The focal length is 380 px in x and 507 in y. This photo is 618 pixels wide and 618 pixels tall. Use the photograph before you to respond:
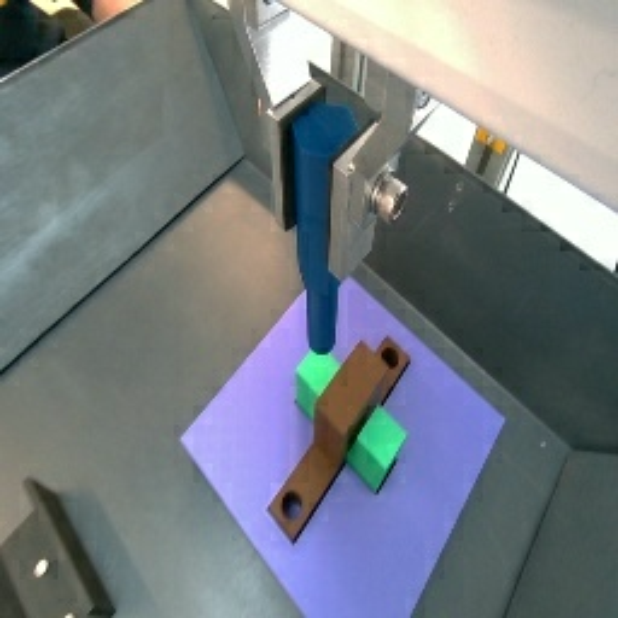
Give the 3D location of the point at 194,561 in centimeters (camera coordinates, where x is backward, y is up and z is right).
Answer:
(-37.2, -18.9, -10.7)

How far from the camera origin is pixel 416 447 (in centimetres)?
36.3

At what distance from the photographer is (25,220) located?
46.3 cm

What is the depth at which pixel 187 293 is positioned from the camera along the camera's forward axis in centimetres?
50.5

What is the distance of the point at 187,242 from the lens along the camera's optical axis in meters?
0.540

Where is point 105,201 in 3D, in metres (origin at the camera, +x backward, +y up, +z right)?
(-0.509, 0.109, -0.268)

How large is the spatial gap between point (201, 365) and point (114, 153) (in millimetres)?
257

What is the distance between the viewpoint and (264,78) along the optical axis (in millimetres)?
119

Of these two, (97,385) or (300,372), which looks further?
(97,385)

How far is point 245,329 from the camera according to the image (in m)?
0.481

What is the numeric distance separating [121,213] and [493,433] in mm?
501

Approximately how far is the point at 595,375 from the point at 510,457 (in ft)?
0.342

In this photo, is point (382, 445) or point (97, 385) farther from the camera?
point (97, 385)

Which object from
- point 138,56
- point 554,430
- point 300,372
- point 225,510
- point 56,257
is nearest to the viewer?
point 300,372

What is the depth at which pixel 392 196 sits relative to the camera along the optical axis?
0.111 m

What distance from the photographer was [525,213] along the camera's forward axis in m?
0.365

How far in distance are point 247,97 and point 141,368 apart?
1.062ft

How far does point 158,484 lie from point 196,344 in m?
0.131

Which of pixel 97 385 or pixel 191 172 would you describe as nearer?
pixel 97 385

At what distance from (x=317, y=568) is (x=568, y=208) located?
0.502m

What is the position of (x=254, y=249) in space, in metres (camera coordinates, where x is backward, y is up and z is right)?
(-0.534, 0.063, -0.067)

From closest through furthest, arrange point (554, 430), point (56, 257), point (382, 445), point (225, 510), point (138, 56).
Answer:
point (382, 445) < point (225, 510) < point (554, 430) < point (56, 257) < point (138, 56)

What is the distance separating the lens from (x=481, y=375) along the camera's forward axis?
17.87 inches
